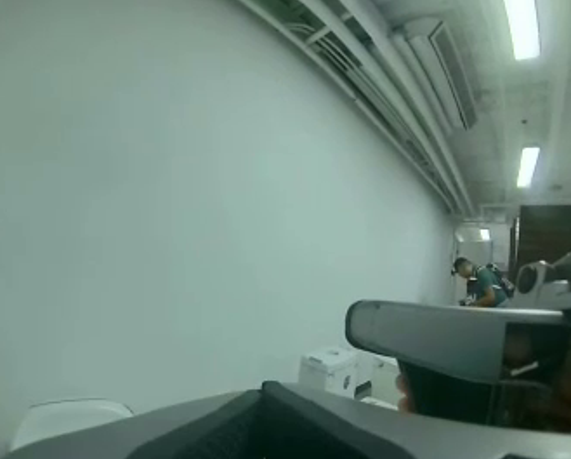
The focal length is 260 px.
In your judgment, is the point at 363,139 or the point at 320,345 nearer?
the point at 320,345

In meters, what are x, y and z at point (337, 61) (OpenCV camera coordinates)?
(0.389, -1.206, 1.752)

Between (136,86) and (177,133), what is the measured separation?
0.26 metres

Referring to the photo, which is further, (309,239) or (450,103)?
(450,103)

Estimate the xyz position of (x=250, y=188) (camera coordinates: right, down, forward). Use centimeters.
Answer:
(-16.9, -20.3, 128.3)

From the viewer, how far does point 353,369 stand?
112.1cm

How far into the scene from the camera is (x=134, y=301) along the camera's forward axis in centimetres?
84.5

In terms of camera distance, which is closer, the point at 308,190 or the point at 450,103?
the point at 308,190

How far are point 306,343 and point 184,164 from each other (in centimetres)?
119.0

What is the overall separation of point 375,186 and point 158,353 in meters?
2.05

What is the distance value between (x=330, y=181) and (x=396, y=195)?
44.12 inches

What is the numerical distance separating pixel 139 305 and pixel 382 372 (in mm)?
1605

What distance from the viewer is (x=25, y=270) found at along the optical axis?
0.59 meters

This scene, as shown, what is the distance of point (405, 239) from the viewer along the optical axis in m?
2.64

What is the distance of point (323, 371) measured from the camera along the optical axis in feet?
3.42

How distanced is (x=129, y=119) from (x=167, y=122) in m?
0.16

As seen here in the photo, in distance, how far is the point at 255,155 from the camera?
132.7cm

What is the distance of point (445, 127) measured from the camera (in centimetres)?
224.1

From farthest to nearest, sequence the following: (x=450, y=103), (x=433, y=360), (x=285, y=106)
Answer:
(x=450, y=103) > (x=285, y=106) > (x=433, y=360)

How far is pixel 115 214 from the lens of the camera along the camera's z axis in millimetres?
833

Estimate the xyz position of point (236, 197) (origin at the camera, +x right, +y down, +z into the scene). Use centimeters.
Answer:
(-22.7, -15.4, 121.9)

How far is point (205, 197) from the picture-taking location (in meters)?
1.10

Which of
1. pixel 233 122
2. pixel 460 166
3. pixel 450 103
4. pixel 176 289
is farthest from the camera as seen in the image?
pixel 460 166
